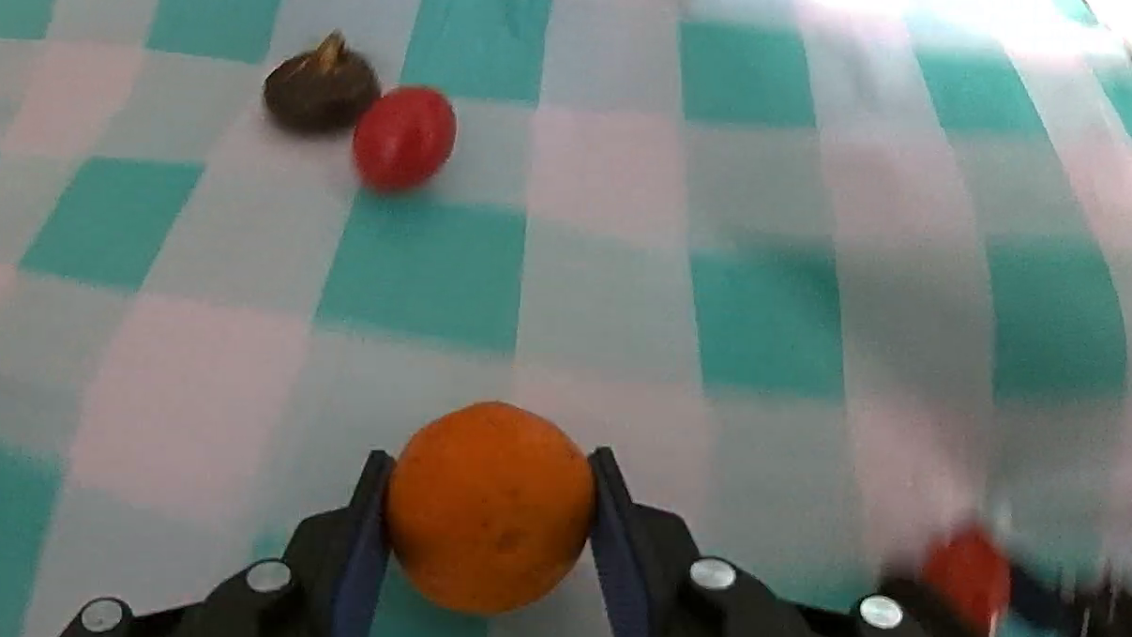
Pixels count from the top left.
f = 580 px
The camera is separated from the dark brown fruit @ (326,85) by 0.174 metres.
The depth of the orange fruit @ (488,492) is 0.096 metres.
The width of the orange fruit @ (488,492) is 0.037 metres.
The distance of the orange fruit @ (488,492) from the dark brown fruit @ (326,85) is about 0.144 metres.
